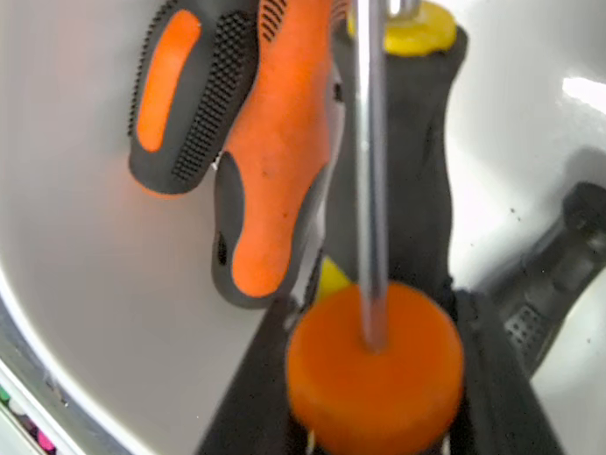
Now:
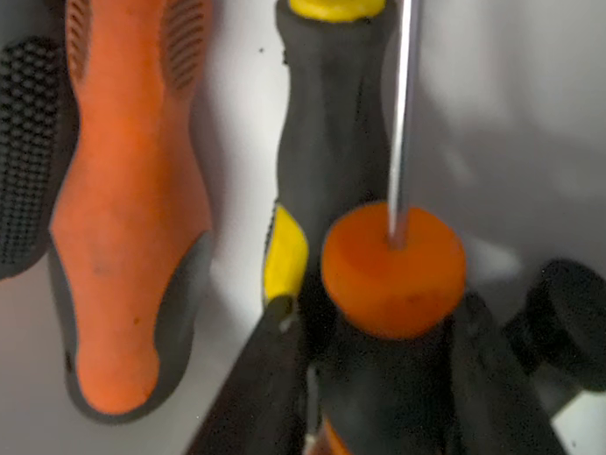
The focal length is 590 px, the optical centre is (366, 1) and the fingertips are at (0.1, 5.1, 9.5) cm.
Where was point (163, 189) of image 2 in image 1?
[311, 122]
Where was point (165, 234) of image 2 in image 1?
[308, 156]
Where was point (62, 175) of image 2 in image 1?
[238, 110]
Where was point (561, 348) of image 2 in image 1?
[589, 234]
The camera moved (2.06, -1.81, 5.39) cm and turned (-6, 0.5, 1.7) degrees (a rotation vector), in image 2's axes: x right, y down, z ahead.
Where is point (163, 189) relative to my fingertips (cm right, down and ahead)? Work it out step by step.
In image 1: (311, 122)
Lens distortion: small
Corrected for the turn = (311, 122) rotated by (6, -0.5, -1.7) degrees = (309, 60)
Parallax in x = 309 - 163 = 146 px
Pixels from centre = 309 - 366 = -57 px
Depth = (focal length * move right - pixels from centre * move ahead) / parallax = (590 * 2.06 - (-57) * 5.39) / 146 = (1215.4 - (-307.23)) / 146 = 1522.63 / 146 = 10.4 cm
Right of the camera ≈ -3.6 cm
Down from the camera ≈ 3.1 cm
Offset = (right, down, depth) - fingertips = (-3.6, 3.1, 10.4) - (0.1, 5.1, 9.5) = (-3.7, -2.0, 0.9) cm
Would the fingertips close on that exact spot? no
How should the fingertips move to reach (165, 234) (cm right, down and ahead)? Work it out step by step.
In image 1: (308, 156)
Lens distortion: small
Corrected for the turn = (308, 156) rotated by (6, -0.5, -1.7) degrees = (308, 93)
Parallax in x = 308 - 165 = 143 px
Pixels from centre = 308 - 366 = -58 px
Depth = (focal length * move right - pixels from centre * move ahead) / parallax = (590 * 2.06 - (-58) * 5.39) / 143 = (1215.4 - (-312.62)) / 143 = 1528.02 / 143 = 10.7 cm
Right of the camera ≈ -3.7 cm
Down from the camera ≈ 3.9 cm
Offset = (right, down, depth) - fingertips = (-3.7, 3.9, 10.7) - (0.1, 5.1, 9.5) = (-3.8, -1.2, 1.2) cm
Would the fingertips close on that exact spot? no
